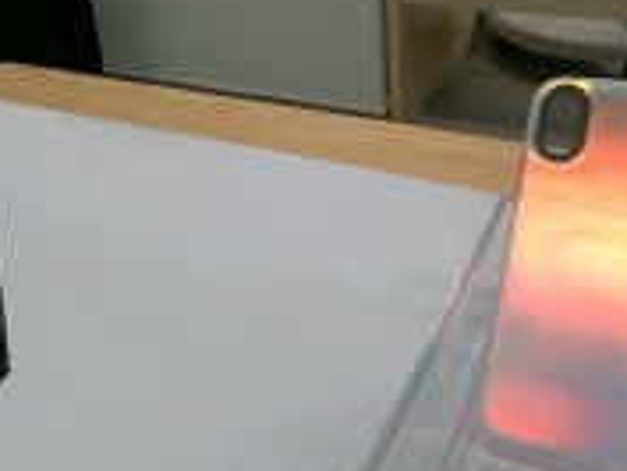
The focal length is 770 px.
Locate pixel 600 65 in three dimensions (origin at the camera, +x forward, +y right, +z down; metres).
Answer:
(1.865, 0.696, -0.415)

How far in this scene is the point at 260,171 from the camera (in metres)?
0.487

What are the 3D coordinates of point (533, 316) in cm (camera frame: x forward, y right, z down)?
(30.1, 8.4, 3.1)

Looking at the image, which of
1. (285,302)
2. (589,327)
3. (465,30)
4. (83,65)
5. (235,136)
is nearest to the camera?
(589,327)

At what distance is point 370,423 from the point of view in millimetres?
323

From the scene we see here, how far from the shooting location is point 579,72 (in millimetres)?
1876

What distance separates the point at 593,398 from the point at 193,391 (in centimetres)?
16.4

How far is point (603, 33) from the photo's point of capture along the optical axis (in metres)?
1.815

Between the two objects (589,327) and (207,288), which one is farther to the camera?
(207,288)

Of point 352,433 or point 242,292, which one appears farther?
point 242,292

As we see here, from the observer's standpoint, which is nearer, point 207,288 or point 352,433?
point 352,433

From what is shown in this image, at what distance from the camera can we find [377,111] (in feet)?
5.526

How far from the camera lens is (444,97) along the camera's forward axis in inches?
73.12

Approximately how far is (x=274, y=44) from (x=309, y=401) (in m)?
1.442

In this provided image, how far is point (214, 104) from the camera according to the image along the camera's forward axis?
615 millimetres

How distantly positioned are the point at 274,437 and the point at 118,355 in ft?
0.299

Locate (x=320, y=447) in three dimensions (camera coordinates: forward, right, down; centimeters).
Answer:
(31.5, 0.2, 8.4)

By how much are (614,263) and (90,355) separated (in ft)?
0.769

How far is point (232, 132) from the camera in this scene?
1.889 feet

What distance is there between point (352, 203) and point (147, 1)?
1.476 metres

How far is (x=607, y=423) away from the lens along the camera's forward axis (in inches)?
11.37

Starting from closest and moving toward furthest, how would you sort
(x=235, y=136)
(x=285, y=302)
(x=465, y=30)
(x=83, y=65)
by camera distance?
(x=285, y=302) < (x=235, y=136) < (x=83, y=65) < (x=465, y=30)

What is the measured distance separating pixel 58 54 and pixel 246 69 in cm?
42.2
